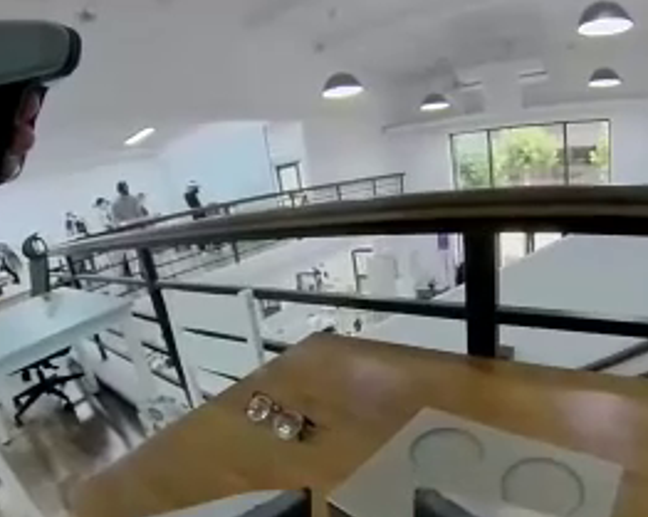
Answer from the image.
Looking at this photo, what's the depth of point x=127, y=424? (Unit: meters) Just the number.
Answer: 1.98
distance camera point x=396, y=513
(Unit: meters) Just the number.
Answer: 0.29
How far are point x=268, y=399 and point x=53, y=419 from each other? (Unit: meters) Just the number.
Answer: 2.48
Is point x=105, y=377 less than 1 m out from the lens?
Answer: no
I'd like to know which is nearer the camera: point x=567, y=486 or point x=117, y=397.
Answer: point x=567, y=486
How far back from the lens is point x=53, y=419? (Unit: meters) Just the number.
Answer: 2.13
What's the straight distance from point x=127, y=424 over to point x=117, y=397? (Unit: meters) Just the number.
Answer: 0.37
